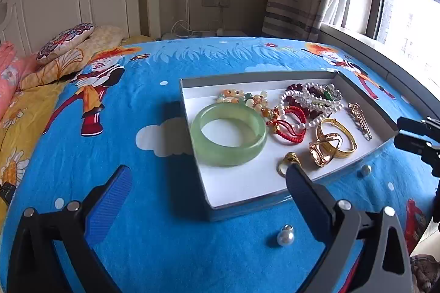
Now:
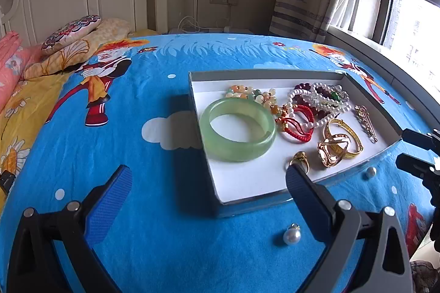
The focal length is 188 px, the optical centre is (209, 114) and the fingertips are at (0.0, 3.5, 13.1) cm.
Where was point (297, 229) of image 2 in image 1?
[290, 230]
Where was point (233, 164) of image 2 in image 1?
[224, 168]
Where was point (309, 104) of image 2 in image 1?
[300, 105]
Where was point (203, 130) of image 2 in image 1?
[194, 136]
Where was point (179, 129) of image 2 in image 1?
[171, 136]
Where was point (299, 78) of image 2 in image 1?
[291, 79]
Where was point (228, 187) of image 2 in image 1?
[219, 191]
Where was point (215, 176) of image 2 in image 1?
[205, 182]
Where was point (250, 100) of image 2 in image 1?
[241, 104]
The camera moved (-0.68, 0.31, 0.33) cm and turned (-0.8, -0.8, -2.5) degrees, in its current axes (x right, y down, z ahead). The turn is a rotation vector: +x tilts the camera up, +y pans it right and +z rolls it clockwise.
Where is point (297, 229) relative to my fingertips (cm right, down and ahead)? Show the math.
Same point in image 1: (290, 230)
Lens distortion: too large to triangulate
Depth by eye ≈ 10.9 cm
Right of the camera ≈ 6.6 cm
Down from the camera ≈ 8.6 cm
From the fingertips = (right, down, depth) − fingertips = (6.6, 8.6, 10.9) − (0.0, 3.5, 13.1) = (6.6, 5.1, -2.2) cm
Would closing now pinch that exact spot? no
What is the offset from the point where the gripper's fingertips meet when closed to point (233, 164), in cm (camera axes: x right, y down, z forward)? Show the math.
Same point in image 1: (224, 168)
Lens distortion: small
Without the rotation = (224, 168) rotated by (0.8, 0.8, 2.5) degrees = (224, 166)
Shift in x = 224 − 233 = -9 px, too small to triangulate
Depth by eye ≈ 16.3 cm
Right of the camera = (x − centre x) × depth ÷ focal length = (233 − 209) × 16.3 ÷ 188 = 2.1 cm
Down from the camera = (y − centre y) × depth ÷ focal length = (164 − 114) × 16.3 ÷ 188 = 4.3 cm
From the fingertips = (right, down, depth) − fingertips = (2.1, 4.3, 16.3) − (0.0, 3.5, 13.1) = (2.1, 0.8, 3.2) cm
Would closing now pinch that exact spot? no
